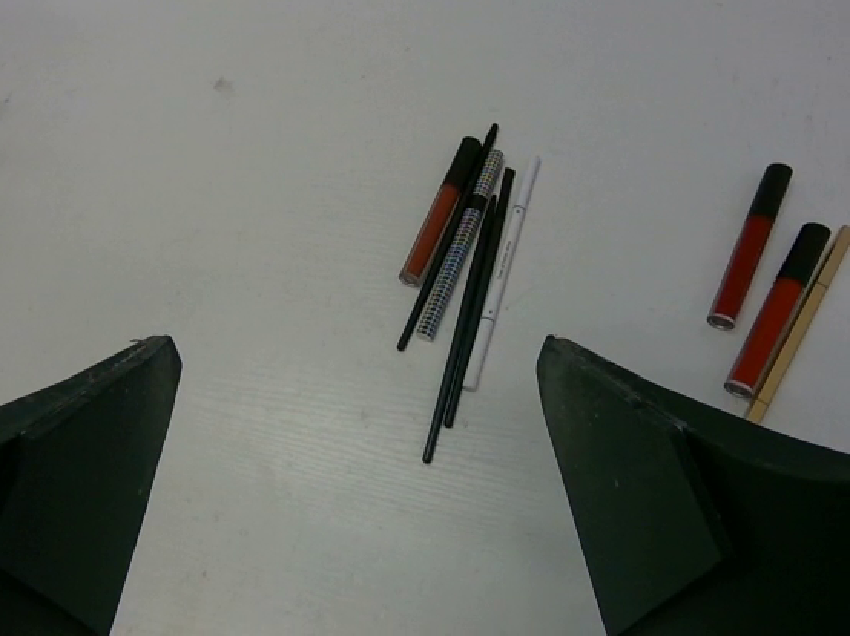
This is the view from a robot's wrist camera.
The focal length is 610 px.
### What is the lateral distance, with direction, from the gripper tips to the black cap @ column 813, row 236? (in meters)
0.236 m to the right

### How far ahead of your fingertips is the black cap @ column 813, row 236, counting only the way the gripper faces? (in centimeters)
13.3 cm

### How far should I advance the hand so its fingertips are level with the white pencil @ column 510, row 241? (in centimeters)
15.6 cm

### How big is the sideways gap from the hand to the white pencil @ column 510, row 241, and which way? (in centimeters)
8.8 cm to the right

